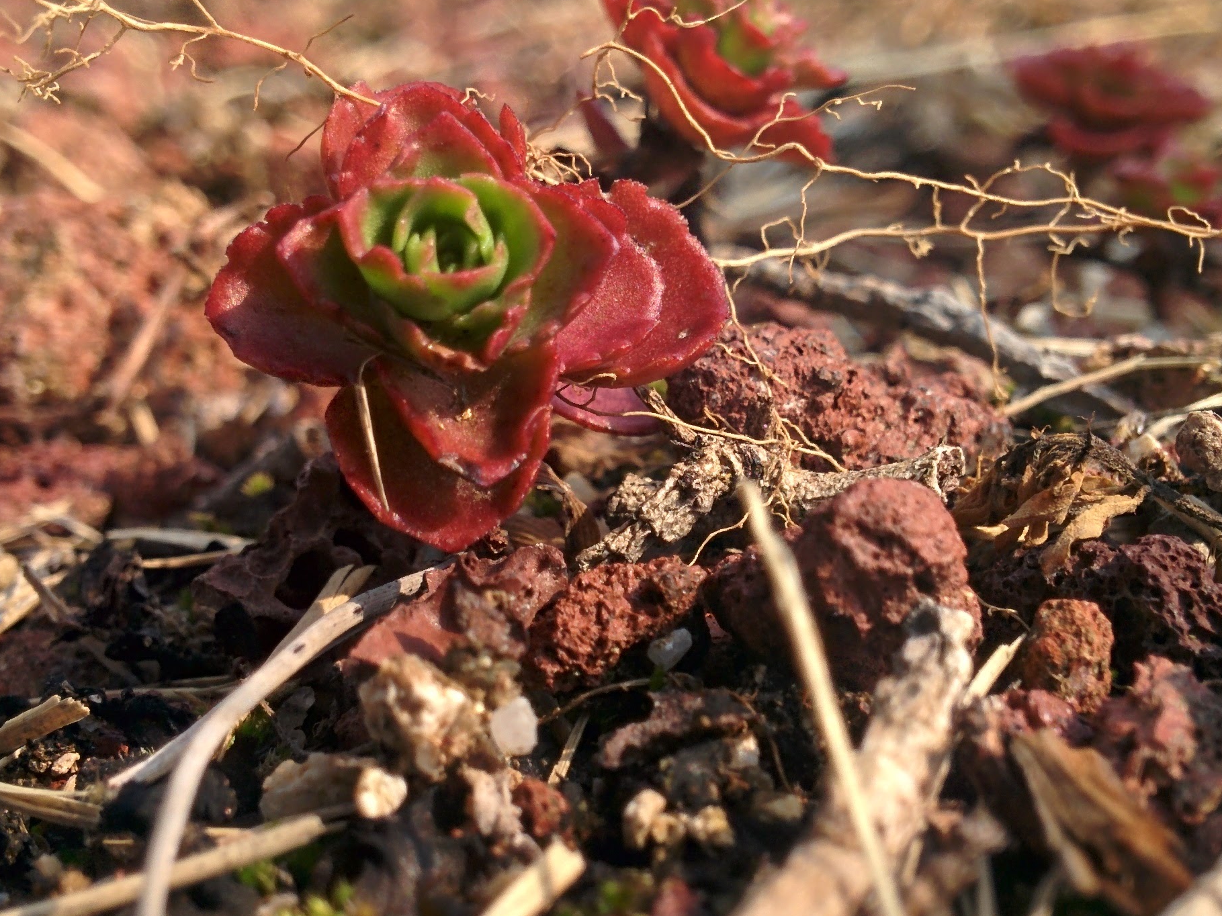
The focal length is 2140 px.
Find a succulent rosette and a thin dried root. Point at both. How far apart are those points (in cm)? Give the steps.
Succulent rosette: pixel (459, 302), depth ≈ 11.7 cm
Thin dried root: pixel (831, 852), depth ≈ 10.5 cm
Difference in the image plane ≈ 3.4 cm
Depth difference = 11.7 - 10.5 = 1.2 cm
Total distance = sqrt(difference in the image plane^2 + depth difference^2) = sqrt(3.4^2 + 1.2^2) = 3.6 cm
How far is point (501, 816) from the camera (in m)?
0.114
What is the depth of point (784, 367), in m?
0.138
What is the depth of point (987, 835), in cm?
10.9
